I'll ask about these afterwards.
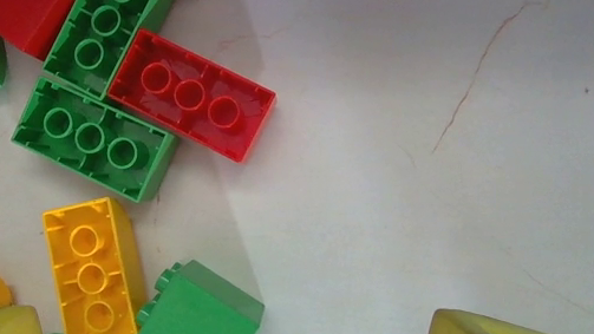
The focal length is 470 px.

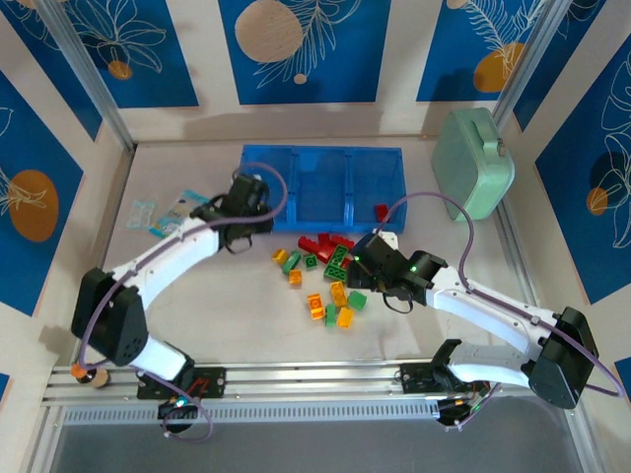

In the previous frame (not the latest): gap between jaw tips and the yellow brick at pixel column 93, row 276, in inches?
4.7 inches.
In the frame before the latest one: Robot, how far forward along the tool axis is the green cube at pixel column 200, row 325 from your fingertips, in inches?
2.4 inches.
